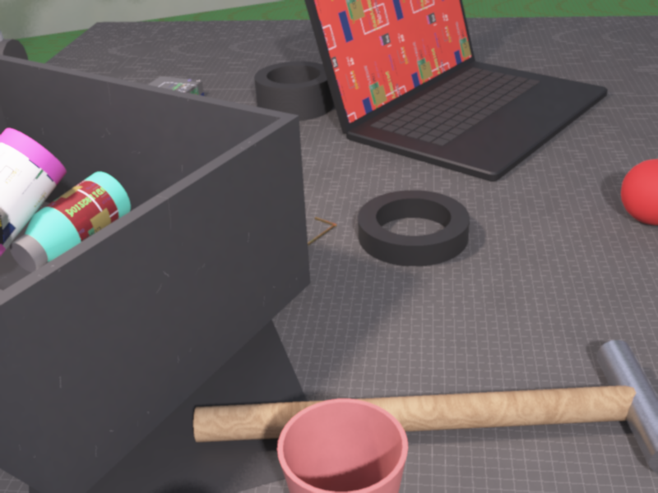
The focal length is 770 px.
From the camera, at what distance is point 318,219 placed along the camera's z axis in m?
0.829

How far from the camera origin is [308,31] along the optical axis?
1.416 m

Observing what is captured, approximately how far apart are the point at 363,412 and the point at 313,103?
65.2 centimetres

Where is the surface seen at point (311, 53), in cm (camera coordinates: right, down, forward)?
(-3.0, -32.7, 130.7)

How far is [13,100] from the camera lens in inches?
32.56

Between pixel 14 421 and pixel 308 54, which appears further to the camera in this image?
pixel 308 54

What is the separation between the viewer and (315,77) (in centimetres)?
111.2

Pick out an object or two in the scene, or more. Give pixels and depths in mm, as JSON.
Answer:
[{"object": "bottle", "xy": [71, 220], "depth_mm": 657}, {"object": "hammer", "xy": [479, 408], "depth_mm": 550}]

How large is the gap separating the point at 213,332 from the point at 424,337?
0.587 ft

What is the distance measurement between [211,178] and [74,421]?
19.2 centimetres

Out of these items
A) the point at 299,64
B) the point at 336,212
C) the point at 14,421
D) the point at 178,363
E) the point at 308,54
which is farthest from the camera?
the point at 308,54

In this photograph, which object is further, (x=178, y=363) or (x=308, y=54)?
(x=308, y=54)

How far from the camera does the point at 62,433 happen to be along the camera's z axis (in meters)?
0.497

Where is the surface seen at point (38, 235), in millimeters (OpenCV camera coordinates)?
(-243, -9, 646)

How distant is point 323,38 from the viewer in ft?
3.150

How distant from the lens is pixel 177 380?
23.16 inches

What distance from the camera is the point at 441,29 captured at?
1137 mm

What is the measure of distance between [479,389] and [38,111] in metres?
0.537
